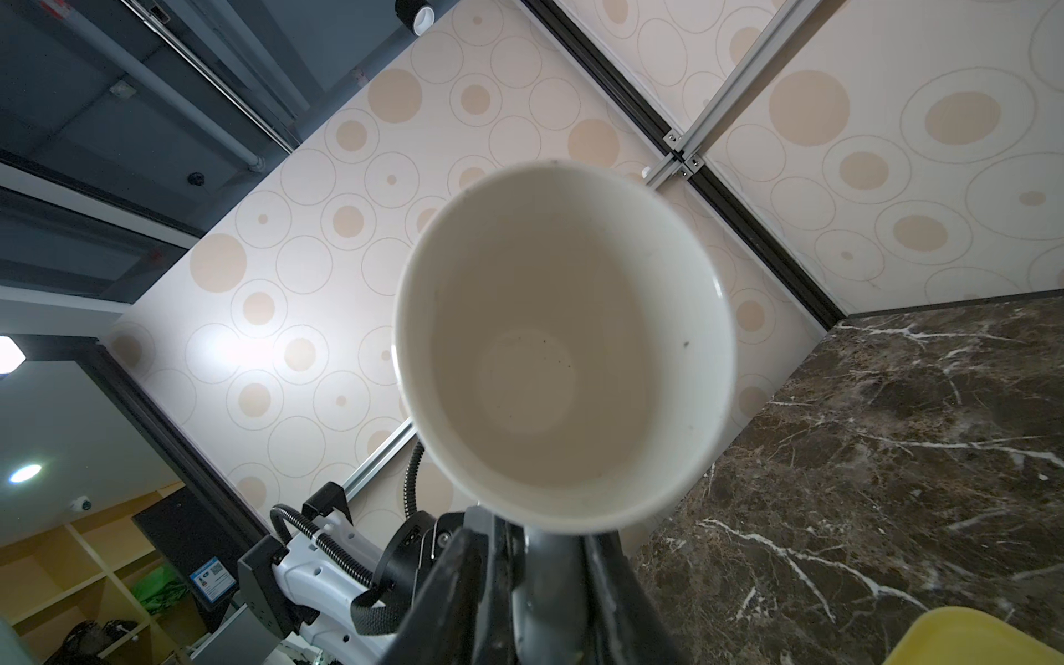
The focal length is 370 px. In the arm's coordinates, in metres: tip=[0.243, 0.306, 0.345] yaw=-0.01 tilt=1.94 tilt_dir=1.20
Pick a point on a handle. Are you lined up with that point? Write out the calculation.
Handle: pixel (547, 575)
Spot straight below the gripper: below the image
Error right in the image ≈ 0.003 m
Error up in the image ≈ -0.012 m (measured in the arm's xy plane; from this camera angle, the point appears above the landing spot)
Image right, in the arm's axes = (cos(yaw), sin(yaw)) = (cos(-0.01), sin(-0.01)) = (1.000, -0.010)
Image up, in the arm's axes = (-sin(yaw), cos(yaw)) = (0.010, 1.000)
Move = error right * image right + error up * image up = 0.003 * (1.000, -0.010) + (-0.012) * (0.010, 1.000) = (0.003, -0.012) m
Goal = tip + move = (0.243, 0.306) + (0.003, -0.012) = (0.246, 0.294) m
Length of the move = sqrt(0.003^2 + (-0.012)^2) = 0.012 m
Lined up (within 0.02 m)? 0.012 < 0.02, so yes
